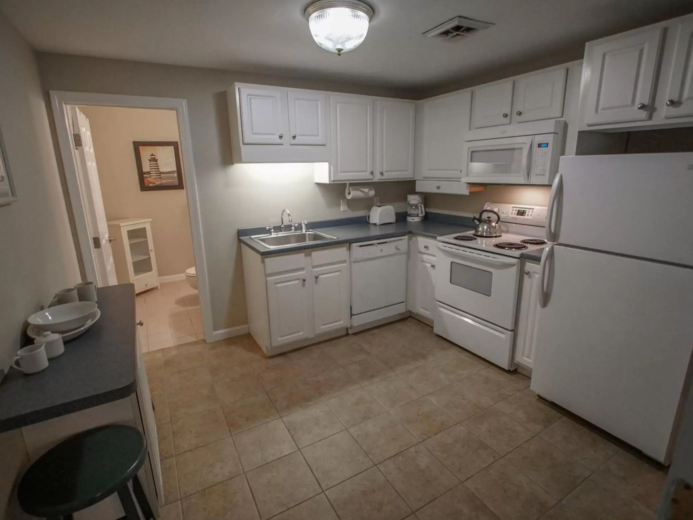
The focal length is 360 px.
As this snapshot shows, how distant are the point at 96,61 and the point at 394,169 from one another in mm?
2528

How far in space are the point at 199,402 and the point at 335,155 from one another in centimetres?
226

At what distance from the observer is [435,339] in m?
3.24

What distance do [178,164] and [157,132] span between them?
45 centimetres

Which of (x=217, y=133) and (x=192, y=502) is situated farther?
(x=217, y=133)

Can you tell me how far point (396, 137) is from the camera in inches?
138

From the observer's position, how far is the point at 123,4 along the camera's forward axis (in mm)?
1725

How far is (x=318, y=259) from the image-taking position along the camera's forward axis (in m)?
2.98

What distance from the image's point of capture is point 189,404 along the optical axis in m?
2.41

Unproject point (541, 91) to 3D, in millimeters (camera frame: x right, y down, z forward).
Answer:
(1373, -1191, 2524)

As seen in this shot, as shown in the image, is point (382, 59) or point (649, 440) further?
point (382, 59)

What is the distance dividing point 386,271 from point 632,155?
2.00m

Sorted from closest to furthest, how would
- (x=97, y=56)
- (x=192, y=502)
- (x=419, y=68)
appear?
(x=192, y=502) < (x=97, y=56) < (x=419, y=68)

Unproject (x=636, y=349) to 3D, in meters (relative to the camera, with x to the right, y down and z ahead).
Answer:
(1.51, 0.47, 1.86)

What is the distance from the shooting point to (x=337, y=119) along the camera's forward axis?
3.16 m

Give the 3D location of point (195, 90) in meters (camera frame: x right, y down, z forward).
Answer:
(-1.19, -1.34, 2.81)

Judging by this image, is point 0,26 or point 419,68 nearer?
point 0,26

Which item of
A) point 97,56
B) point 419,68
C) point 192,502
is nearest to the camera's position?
point 192,502

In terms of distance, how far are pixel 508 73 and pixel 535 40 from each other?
0.61m

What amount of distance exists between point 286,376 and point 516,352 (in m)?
1.72

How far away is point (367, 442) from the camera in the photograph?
2.06 meters

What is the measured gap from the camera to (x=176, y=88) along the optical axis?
2.75 meters

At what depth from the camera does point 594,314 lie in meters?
2.01
